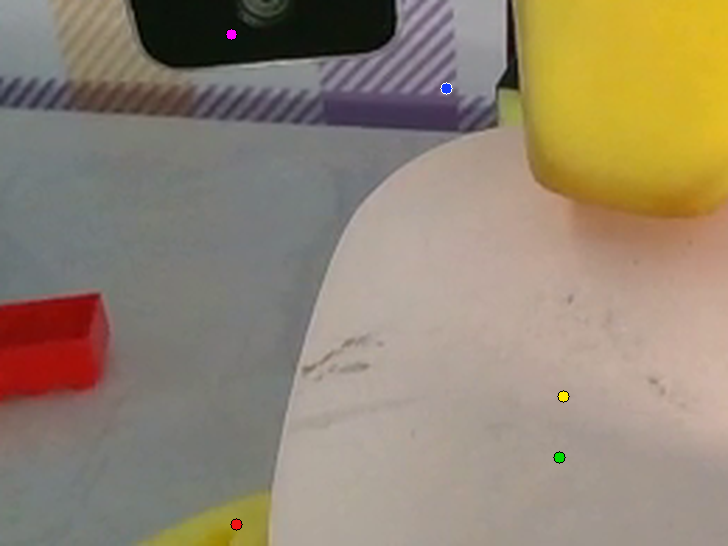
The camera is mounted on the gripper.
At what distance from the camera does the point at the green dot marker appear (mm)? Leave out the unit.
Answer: 76
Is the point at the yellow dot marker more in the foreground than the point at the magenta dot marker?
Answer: yes
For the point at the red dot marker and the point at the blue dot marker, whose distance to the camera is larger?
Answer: point at the blue dot marker
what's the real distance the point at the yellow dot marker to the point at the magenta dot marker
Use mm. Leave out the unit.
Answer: 102
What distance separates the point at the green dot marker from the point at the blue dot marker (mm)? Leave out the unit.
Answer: 611
